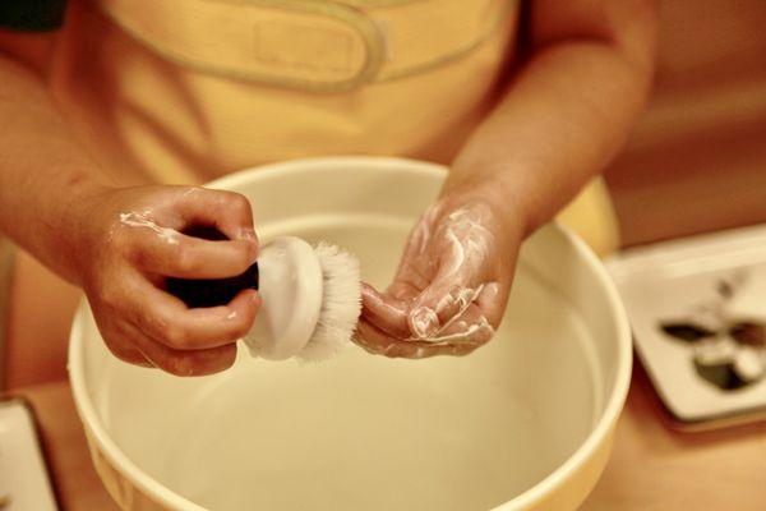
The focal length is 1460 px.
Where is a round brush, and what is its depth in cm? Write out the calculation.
Pixel: (287, 297)
Edge pixels: (167, 279), (359, 309)
Span in the image = √((359 − 167)² + (309 − 279)²) = 194 px
Physical span ≈ 8.0 cm
Depth = focal length × physical span / span in the image = 1460 × 8.0 / 194 = 60.2 cm
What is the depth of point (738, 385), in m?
0.79
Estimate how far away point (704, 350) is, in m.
0.82
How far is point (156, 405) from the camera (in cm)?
73.4
